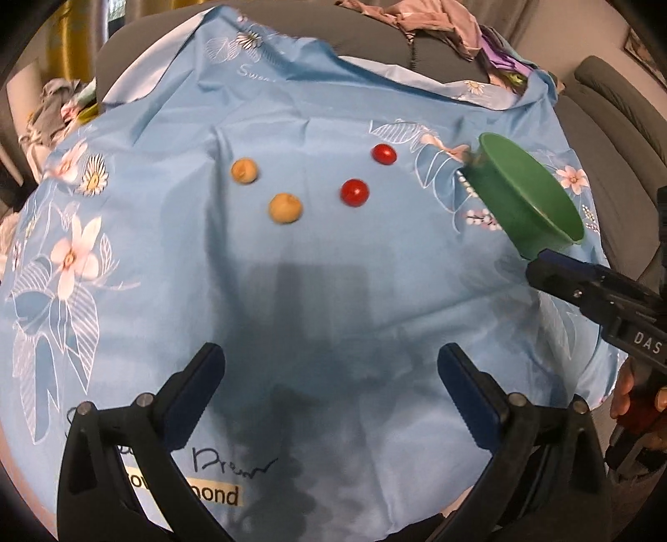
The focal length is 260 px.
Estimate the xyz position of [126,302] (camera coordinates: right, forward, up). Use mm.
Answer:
(-157, 145, -22)

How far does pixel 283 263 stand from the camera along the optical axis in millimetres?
193

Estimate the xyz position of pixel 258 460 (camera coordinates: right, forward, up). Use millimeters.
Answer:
(-39, 101, -97)

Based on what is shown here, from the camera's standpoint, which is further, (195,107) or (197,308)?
(195,107)

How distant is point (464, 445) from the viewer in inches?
5.30

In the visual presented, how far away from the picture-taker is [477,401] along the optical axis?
68mm

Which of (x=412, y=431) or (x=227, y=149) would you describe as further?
(x=227, y=149)

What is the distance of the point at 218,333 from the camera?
0.131 m

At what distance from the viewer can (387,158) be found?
28.5cm

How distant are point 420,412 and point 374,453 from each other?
0.040 m

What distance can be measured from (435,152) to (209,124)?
275 mm

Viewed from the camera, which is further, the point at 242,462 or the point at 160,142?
the point at 160,142

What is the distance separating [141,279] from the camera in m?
0.158

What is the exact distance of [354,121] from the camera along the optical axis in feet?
0.937

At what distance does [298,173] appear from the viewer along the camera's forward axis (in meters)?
0.253

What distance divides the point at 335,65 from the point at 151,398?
605 mm

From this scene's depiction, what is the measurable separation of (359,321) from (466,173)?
24.7 cm

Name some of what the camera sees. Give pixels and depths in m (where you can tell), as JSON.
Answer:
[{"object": "blue flowered cloth", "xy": [292, 291], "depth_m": 0.182}, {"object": "grey cushion", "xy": [375, 38]}]
